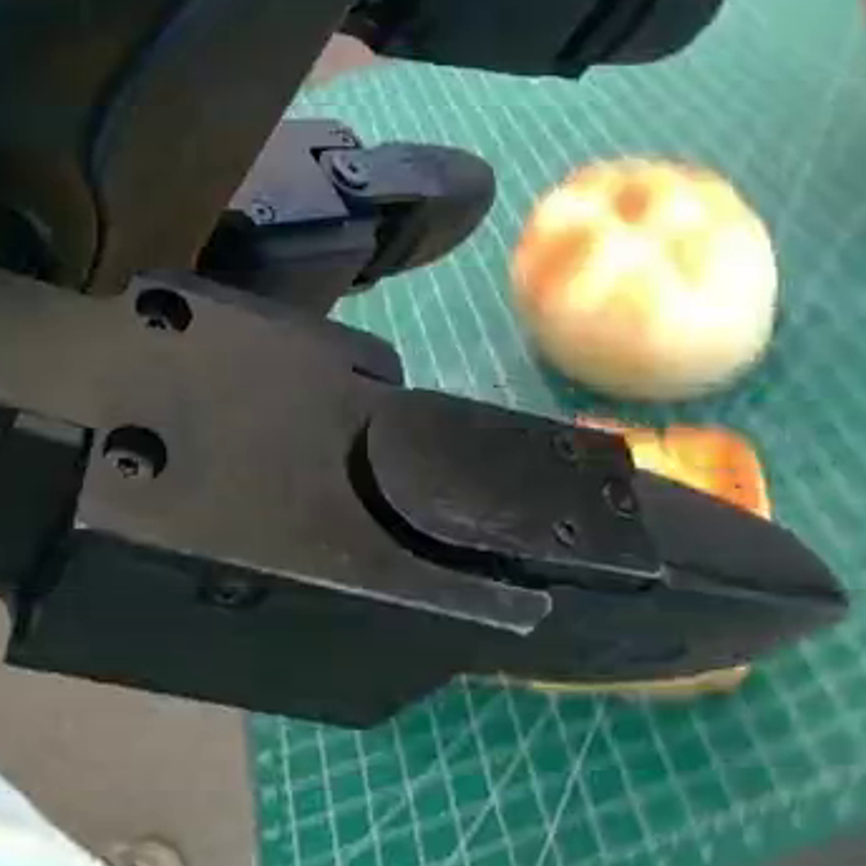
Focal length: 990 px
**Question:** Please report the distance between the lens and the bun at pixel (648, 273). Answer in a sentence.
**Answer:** Measured from the camera, the bun at pixel (648, 273) is 28.1 cm away.

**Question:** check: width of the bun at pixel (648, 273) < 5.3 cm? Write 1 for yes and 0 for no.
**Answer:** 0

